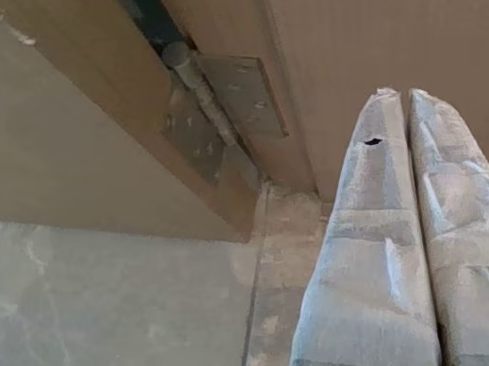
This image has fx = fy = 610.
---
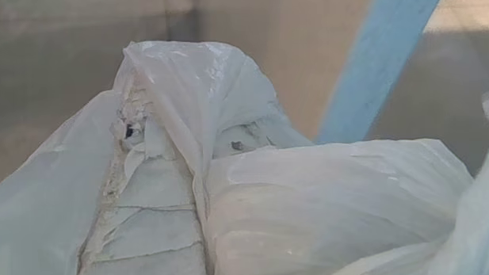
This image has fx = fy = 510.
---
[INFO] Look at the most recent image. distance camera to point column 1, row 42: 92.9cm
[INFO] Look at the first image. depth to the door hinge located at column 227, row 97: 46.7cm
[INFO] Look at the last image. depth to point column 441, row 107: 104.9cm
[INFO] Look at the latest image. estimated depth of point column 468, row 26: 116.8cm
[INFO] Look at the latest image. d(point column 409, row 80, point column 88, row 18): 64.7cm
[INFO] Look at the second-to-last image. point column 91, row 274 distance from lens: 69.9cm
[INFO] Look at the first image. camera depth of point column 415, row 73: 34.3cm
